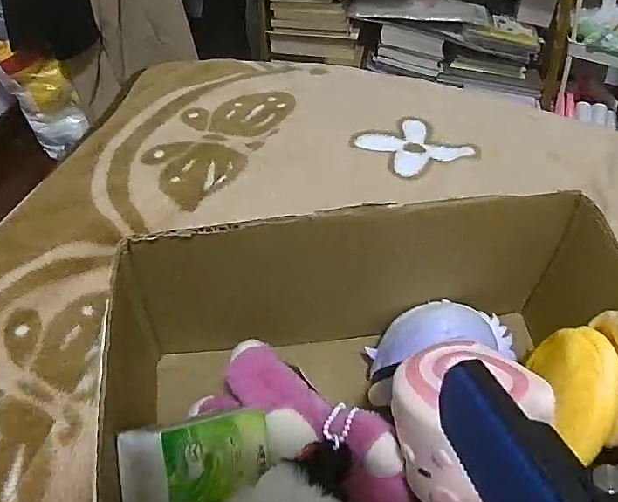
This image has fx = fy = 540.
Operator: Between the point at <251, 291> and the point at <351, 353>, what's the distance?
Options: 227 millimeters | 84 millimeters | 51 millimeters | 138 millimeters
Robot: 84 millimeters
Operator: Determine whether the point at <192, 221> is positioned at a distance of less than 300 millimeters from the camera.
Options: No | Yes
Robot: No
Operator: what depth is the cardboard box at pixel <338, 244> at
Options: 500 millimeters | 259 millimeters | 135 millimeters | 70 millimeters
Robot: 259 millimeters
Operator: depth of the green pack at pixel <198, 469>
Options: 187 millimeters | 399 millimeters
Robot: 187 millimeters
